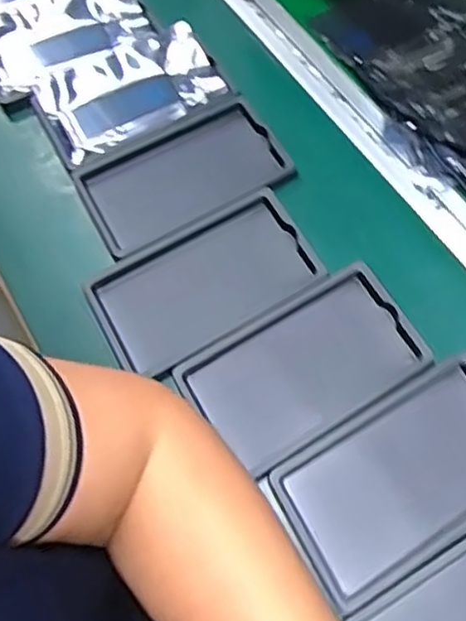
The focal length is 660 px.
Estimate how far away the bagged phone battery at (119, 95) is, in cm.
58.1
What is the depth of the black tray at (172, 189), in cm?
54.0
